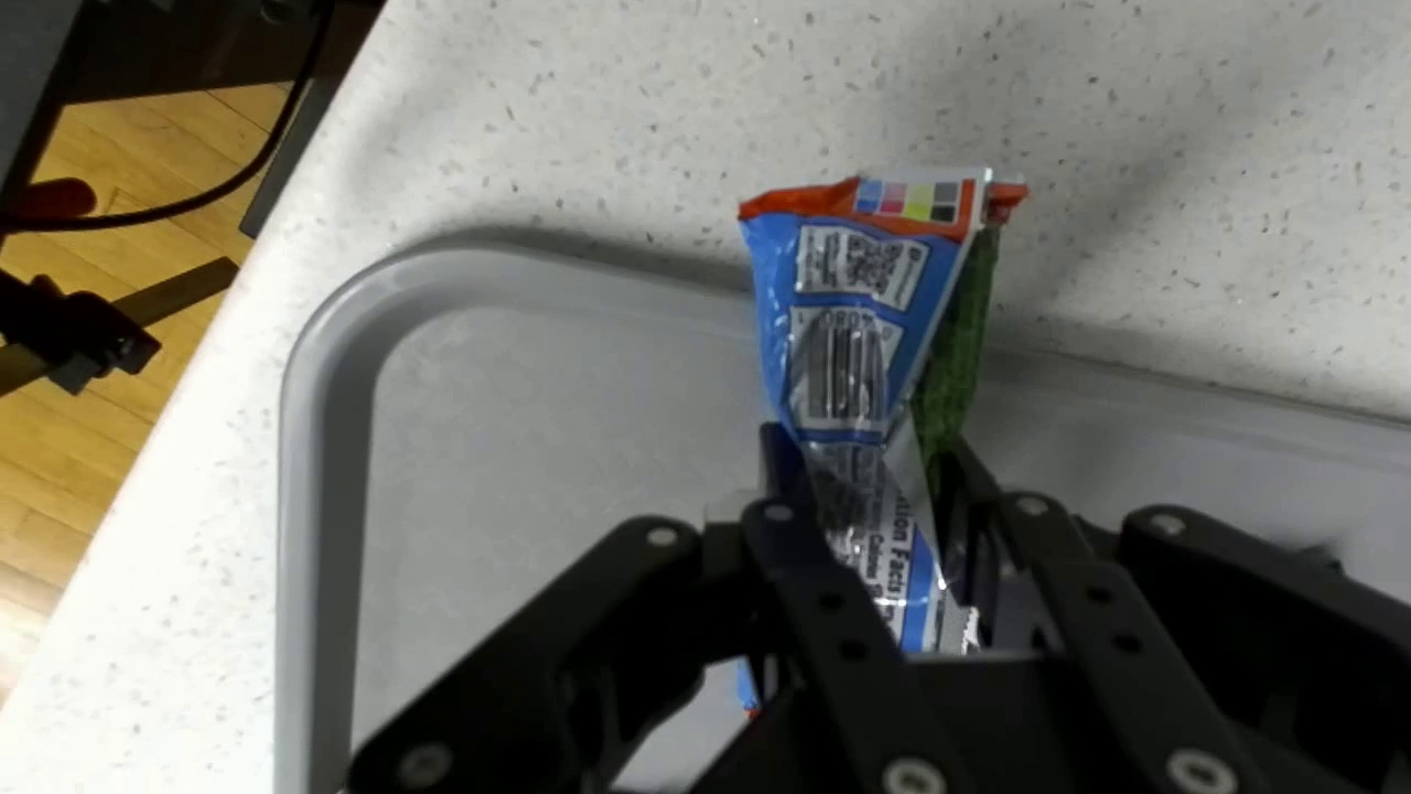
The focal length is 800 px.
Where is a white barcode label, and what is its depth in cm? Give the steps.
Pixel: (850, 263)
Edge pixels: (796, 256), (920, 276)
Size in pixels = √((920 - 796)² + (276 - 256)²) = 126 px
Physical size ≈ 2.2 cm
Depth = focal length · physical size / size in pixels = 800 · 2.2 / 126 = 14.0 cm
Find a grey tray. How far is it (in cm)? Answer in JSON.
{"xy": [526, 404], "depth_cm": 23.7}
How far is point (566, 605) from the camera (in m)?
0.10
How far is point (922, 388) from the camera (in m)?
0.15
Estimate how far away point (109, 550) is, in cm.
25.1
